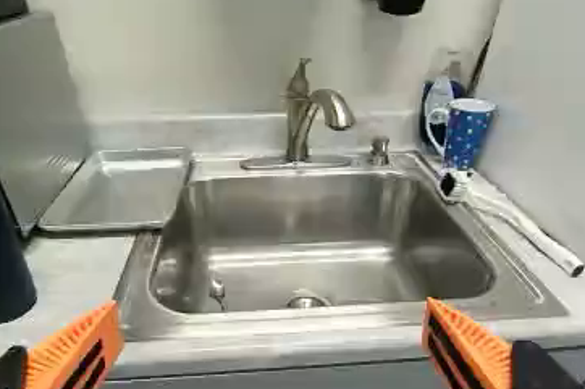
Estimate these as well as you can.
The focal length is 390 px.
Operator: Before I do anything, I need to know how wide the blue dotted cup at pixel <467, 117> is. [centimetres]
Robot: I'd put it at 13.2 cm.
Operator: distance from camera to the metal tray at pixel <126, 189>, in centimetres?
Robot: Maybe 80.9 cm.
